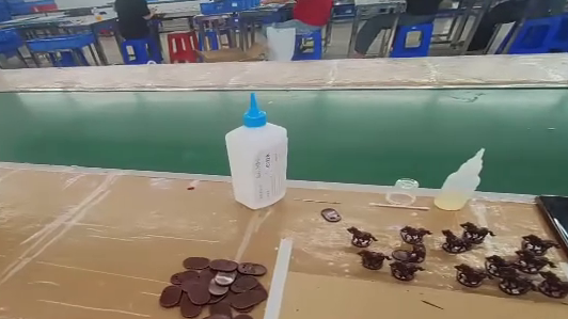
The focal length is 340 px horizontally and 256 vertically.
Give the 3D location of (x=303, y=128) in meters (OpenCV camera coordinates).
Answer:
(0.039, -0.093, 0.879)

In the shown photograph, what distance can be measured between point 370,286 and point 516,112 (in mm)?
704

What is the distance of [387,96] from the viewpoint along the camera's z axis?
3.262ft

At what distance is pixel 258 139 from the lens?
1.437ft

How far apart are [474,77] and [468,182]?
76.1cm

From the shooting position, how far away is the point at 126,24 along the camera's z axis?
13.126 feet

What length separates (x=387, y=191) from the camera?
541mm

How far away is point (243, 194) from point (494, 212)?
0.344 m

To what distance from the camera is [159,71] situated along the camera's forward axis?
1409mm

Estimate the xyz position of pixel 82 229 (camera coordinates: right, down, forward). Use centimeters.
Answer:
(-29.4, 13.0, 44.0)

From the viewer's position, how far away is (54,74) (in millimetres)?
1482

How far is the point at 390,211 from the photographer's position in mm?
506

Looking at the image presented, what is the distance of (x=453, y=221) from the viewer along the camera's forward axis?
0.489 metres

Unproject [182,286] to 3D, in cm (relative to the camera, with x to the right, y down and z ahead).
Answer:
(-11.4, 18.9, 34.4)

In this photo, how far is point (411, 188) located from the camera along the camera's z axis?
51.6 cm
